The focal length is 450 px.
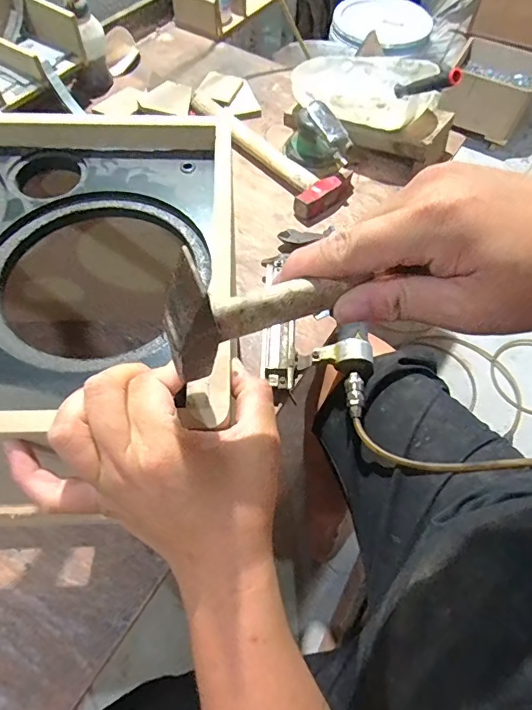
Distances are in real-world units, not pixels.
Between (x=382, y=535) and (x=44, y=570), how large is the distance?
1.206ft

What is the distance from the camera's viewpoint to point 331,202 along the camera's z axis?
2.442 ft

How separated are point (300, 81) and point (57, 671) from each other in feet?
2.986

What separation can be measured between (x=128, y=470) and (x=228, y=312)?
0.096m

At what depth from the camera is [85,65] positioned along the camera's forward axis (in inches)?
31.90

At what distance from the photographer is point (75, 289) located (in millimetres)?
563

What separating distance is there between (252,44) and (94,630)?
1.594m

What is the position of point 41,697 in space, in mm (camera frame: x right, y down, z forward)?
(-210, 320, 418)

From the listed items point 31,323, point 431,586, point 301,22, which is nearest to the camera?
point 431,586

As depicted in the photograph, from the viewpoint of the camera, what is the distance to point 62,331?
0.607m

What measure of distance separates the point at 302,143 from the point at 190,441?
680mm

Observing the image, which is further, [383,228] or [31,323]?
[31,323]

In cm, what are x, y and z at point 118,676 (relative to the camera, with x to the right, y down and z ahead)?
(-27.3, 59.9, 83.0)

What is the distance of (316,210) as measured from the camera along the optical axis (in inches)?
28.20

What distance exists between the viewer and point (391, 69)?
788mm

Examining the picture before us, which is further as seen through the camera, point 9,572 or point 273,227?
point 273,227

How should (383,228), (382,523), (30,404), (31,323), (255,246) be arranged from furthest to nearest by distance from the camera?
(255,246), (31,323), (382,523), (30,404), (383,228)

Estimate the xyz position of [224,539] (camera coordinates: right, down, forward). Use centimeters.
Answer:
(-2.2, 9.8, 23.7)

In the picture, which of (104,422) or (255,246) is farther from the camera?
(255,246)

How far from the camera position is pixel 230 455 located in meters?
0.244

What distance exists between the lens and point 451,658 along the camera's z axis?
294 millimetres

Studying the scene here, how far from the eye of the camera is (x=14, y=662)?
429mm

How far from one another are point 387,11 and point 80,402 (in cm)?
156.3
